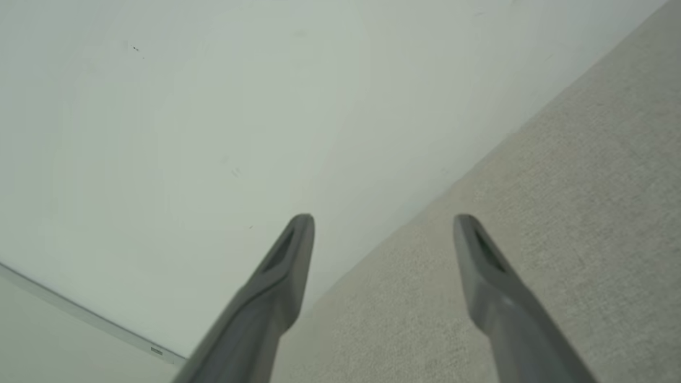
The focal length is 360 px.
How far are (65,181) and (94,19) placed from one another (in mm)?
392

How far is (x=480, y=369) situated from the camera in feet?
0.73

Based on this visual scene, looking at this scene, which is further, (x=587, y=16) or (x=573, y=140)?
(x=587, y=16)

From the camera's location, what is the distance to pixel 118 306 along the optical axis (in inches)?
41.31

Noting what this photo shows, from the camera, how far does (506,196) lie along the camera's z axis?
1.045ft

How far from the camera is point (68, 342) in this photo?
982 mm

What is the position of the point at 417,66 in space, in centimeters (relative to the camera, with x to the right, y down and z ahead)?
(12.4, -20.4, 56.6)

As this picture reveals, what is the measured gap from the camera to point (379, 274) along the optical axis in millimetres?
446

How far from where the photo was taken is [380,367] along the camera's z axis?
0.32m

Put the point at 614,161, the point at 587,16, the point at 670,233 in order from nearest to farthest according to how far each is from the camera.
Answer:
the point at 670,233 < the point at 614,161 < the point at 587,16

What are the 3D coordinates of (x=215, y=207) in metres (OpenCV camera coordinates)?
(-0.271, 0.036, 0.799)

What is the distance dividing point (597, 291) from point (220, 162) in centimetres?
68.4

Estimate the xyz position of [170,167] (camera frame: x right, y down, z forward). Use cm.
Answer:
(-35.0, -5.0, 76.8)

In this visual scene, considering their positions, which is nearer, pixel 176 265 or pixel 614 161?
pixel 614 161

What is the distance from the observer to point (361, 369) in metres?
0.34

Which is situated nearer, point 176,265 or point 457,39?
point 457,39

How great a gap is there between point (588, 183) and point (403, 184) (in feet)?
1.45

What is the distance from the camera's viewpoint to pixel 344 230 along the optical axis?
76.5 cm

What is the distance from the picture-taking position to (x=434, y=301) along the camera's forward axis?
30.9 centimetres

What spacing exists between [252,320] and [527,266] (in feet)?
0.76

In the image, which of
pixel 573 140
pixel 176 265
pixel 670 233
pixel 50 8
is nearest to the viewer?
pixel 670 233

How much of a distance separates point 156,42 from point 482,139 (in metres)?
0.59

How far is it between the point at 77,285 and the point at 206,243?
472 millimetres
